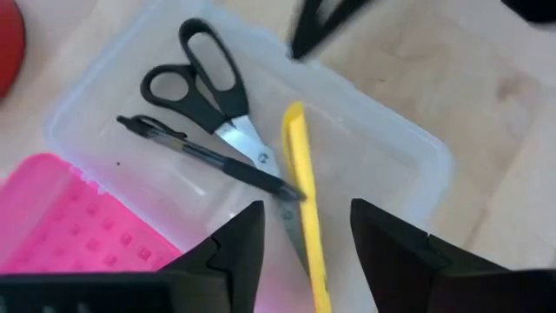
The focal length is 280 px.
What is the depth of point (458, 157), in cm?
18.0
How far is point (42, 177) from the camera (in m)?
0.19
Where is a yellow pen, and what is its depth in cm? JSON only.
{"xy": [304, 200], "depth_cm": 17.0}
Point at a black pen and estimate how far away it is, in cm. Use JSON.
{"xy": [209, 161], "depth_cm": 18.3}
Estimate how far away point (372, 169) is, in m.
0.18
